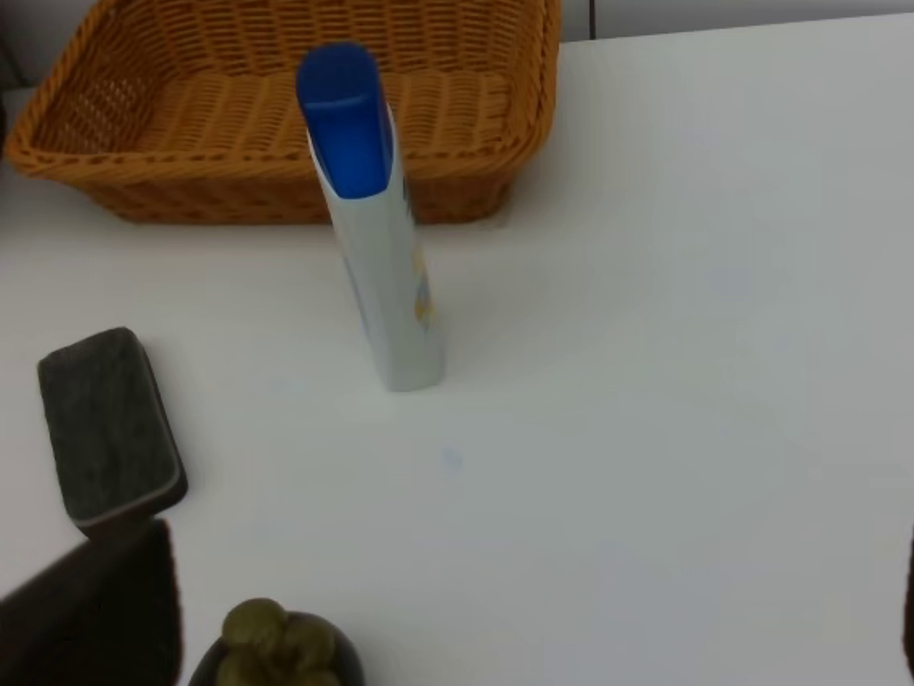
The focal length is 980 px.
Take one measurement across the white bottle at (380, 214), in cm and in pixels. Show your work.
Physical size: about 3.1 cm
Opposite edges: (334, 226), (409, 208)
Apparent size = sqrt((409 - 334)^2 + (226 - 208)^2) = 77 px
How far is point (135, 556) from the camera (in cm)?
10.7
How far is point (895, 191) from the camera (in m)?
0.540
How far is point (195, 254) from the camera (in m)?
0.543
